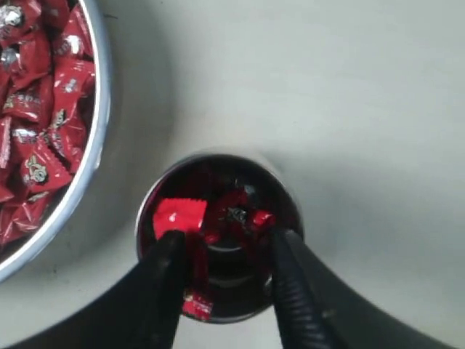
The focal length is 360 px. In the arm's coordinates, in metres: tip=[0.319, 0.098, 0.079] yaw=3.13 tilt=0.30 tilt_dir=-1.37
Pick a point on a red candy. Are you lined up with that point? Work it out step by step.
Red candy: at (44, 174)
Going straight down, the gripper lands at: (238, 201)
Error right in the image ≈ -0.104 m
Error up in the image ≈ 0.017 m
Image right, in the arm's axes = (cos(yaw), sin(yaw)) = (cos(3.13), sin(3.13)) = (-1.000, 0.012)
Image up, in the arm's axes = (-sin(yaw), cos(yaw)) = (-0.012, -1.000)
Move = error right × image right + error up × image up = -0.104 × (-1.000, 0.012) + 0.017 × (-0.012, -1.000) = (0.104, -0.018) m
Target = tip + move = (0.319, 0.098) + (0.104, -0.018) = (0.423, 0.080) m
Length of the move = √(0.104² + (-0.018)²) = 0.106 m
Lined up (within 0.02 m)? 0.106 ≥ 0.02, so no
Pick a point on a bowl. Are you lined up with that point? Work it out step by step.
Bowl: at (22, 252)
Going straight down, the gripper lands at: (238, 201)
Error right in the image ≈ -0.107 m
Error up in the image ≈ -0.020 m
Image right, in the arm's axes = (cos(yaw), sin(yaw)) = (cos(3.13), sin(3.13)) = (-1.000, 0.012)
Image up, in the arm's axes = (-sin(yaw), cos(yaw)) = (-0.012, -1.000)
Move = error right × image right + error up × image up = -0.107 × (-1.000, 0.012) + (-0.020) × (-0.012, -1.000) = (0.107, 0.019) m
Target = tip + move = (0.319, 0.098) + (0.107, 0.019) = (0.426, 0.117) m
Length of the move = √(0.107² + 0.019²) = 0.109 m
Lined up (within 0.02 m)? 0.109 ≥ 0.02, so no
